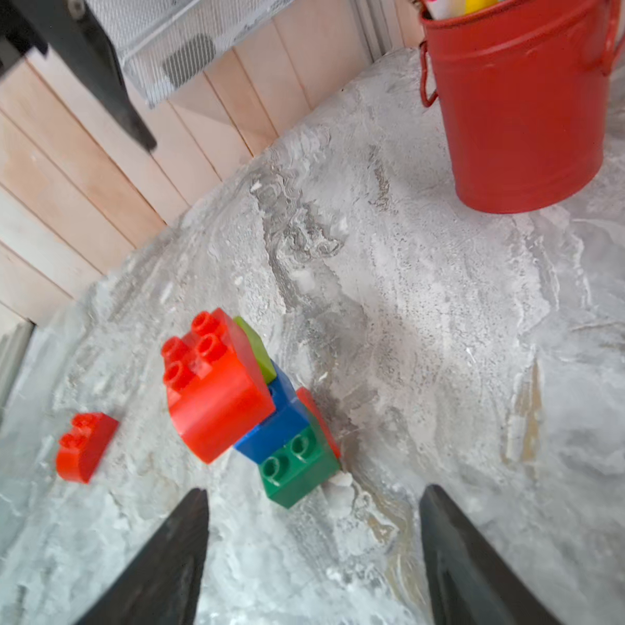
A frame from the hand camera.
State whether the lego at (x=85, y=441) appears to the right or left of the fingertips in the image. left
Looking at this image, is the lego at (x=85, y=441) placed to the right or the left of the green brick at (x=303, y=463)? left
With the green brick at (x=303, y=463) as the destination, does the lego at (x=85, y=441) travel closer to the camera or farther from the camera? closer
